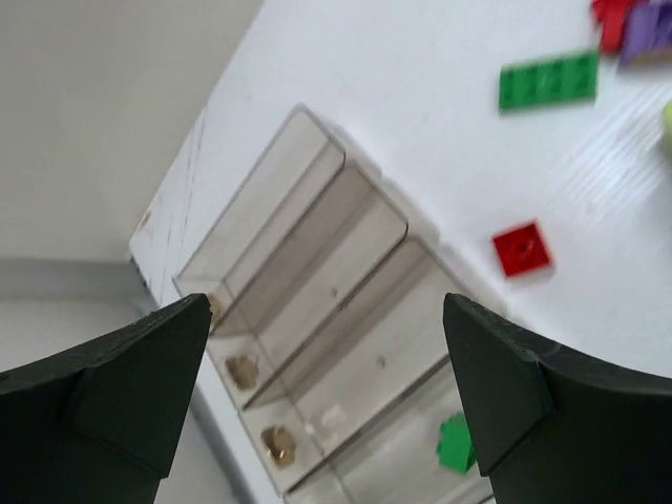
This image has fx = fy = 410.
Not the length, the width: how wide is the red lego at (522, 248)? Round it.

3 centimetres

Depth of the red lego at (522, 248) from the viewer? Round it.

28 centimetres

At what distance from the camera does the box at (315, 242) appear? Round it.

41 centimetres

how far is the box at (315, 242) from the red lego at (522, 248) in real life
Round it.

20 centimetres

